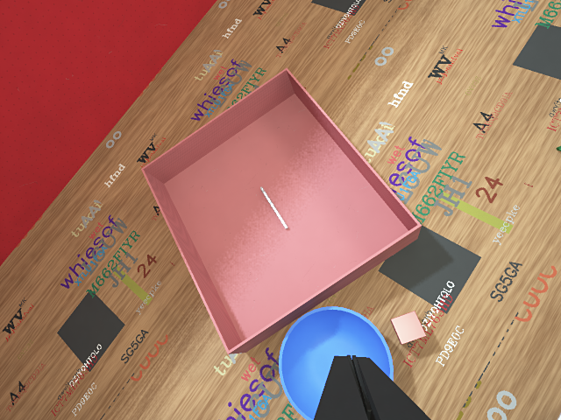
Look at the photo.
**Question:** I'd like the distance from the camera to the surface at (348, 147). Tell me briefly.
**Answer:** About 40.2 centimetres from the camera.

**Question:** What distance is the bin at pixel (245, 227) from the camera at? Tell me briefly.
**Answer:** Around 44.2 centimetres.

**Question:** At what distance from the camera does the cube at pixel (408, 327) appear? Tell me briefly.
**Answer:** Roughly 33.8 centimetres from the viewpoint.

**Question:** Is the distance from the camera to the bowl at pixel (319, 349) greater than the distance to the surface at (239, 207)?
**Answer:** No

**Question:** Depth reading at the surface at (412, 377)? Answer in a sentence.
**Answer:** It's roughly 34.4 centimetres from the lens.

